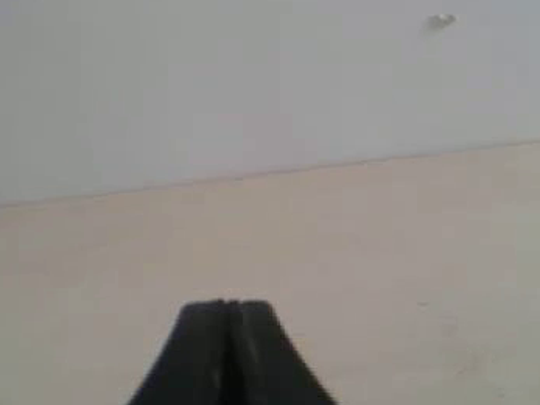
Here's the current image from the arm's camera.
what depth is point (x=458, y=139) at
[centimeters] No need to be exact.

70 centimeters

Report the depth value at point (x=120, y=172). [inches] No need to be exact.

28 inches

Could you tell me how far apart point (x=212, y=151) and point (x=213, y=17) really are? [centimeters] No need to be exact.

13 centimeters

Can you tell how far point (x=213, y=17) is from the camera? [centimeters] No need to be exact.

62 centimeters

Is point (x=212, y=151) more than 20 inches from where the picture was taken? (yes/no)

yes

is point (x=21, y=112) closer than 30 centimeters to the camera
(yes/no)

no

